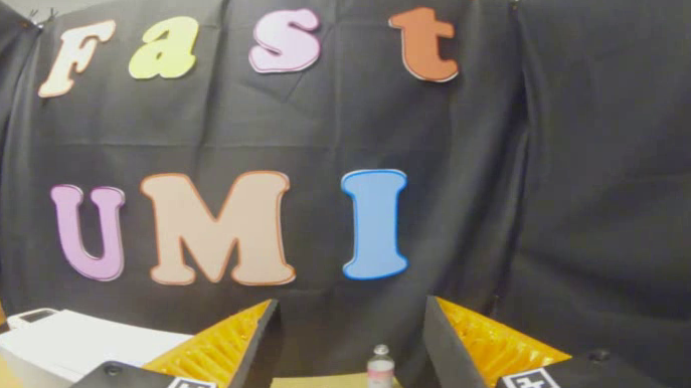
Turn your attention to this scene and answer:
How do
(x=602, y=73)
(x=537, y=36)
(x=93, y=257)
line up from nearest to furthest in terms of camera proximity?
(x=602, y=73), (x=93, y=257), (x=537, y=36)

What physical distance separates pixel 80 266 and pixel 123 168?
0.346 meters

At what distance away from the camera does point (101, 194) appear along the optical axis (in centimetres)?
67.1

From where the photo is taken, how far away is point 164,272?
71.7cm

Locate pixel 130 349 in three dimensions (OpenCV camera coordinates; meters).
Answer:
(-0.491, 0.422, 0.540)

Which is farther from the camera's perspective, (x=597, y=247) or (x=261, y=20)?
(x=261, y=20)

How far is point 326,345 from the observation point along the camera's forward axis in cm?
81.8

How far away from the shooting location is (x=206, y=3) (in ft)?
2.481

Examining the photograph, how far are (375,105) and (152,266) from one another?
0.776 metres

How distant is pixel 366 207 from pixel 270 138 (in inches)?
12.72

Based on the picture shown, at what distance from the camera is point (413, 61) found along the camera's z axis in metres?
0.851

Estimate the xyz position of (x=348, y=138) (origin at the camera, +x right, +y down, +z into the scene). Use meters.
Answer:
(0.008, -0.167, 0.836)

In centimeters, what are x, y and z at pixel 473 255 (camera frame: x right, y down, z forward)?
(37.5, 21.3, 88.4)

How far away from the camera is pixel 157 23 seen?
2.406 feet

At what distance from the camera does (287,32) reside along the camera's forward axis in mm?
798

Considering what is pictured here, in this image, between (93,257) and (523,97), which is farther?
(523,97)

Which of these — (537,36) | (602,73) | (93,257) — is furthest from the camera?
(537,36)

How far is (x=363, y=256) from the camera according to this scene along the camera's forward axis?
2.740ft

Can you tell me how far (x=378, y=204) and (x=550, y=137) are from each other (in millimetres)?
541

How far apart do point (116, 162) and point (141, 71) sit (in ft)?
0.992

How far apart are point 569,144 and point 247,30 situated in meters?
0.962

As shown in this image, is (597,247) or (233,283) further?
(233,283)

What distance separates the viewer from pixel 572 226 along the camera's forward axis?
668 mm
